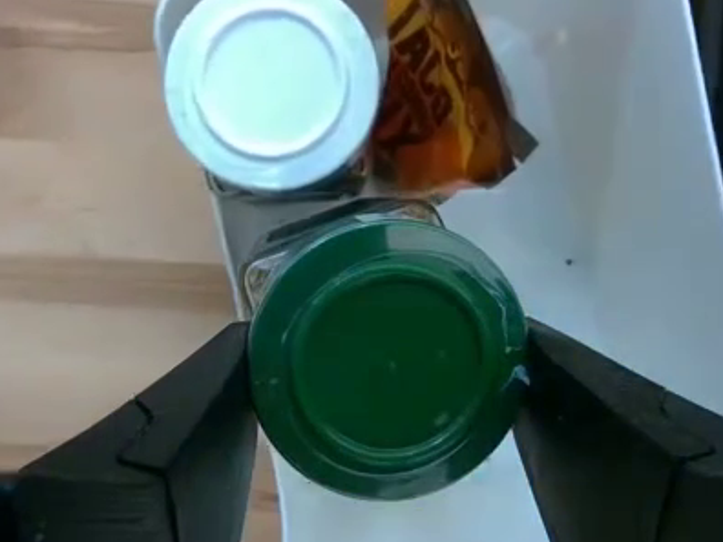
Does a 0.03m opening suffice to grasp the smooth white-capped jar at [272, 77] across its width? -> no
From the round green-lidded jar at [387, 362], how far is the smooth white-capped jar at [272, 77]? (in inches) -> Around 2.5in.
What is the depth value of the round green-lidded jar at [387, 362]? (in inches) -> Close to 3.5in.
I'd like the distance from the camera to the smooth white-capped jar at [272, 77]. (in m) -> I'd estimate 0.121m.
